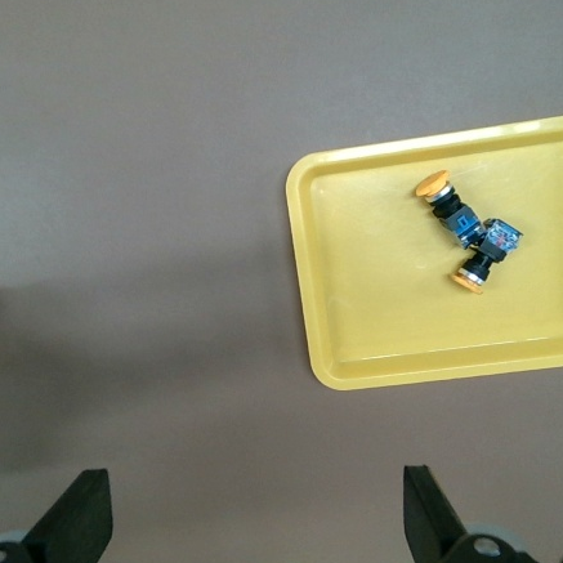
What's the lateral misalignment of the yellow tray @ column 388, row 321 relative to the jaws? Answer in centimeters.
right: 12.7

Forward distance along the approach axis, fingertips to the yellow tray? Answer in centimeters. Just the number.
40.9

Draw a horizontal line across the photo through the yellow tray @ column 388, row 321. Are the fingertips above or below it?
below

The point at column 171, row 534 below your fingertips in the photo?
yes

